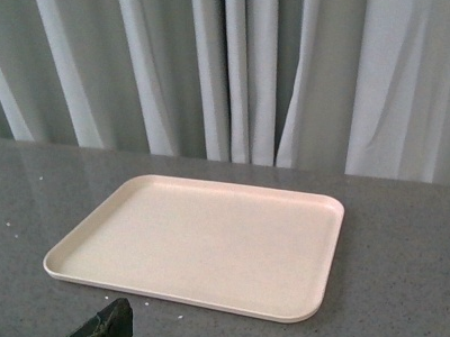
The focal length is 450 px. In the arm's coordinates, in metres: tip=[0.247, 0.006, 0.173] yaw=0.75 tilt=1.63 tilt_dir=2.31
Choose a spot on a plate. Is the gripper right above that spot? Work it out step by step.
Plate: at (204, 243)
Spot straight below the gripper: below the picture
Gap right in the picture ≈ -0.103 m
Gap up in the picture ≈ 0.377 m
Picture right, in the arm's axes = (cos(yaw), sin(yaw)) = (cos(0.75), sin(0.75)) = (0.732, 0.682)
Picture up, in the arm's axes = (-sin(yaw), cos(yaw)) = (-0.682, 0.732)
Move = gap right × picture right + gap up × picture up = -0.103 × (0.732, 0.682) + 0.377 × (-0.682, 0.732) = (-0.333, 0.206) m
Target = tip + move = (0.247, 0.006) + (-0.333, 0.206) = (-0.086, 0.212) m
Distance to move = √((-0.333)² + 0.206²) = 0.392 m
Lined up (within 0.02 m)? 0.392 ≥ 0.02, so no
